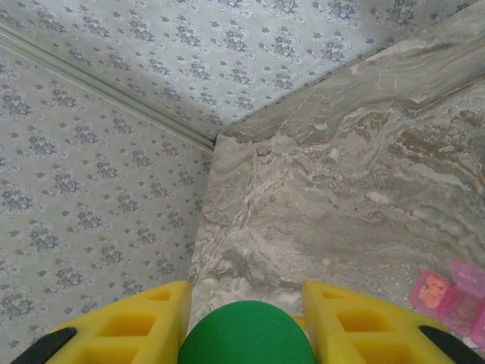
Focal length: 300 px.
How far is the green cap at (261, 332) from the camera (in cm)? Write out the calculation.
Actual size ≈ 3.0 cm
Opposite edges: (190, 332), (303, 332)
Size in the image = 303 - 190 = 113 px
Distance from the camera = focal length × actual size / size in the image = 300 × 3.0 / 113 = 8.0 cm
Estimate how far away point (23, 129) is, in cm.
56.8
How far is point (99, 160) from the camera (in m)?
0.653
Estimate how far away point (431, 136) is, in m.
0.369
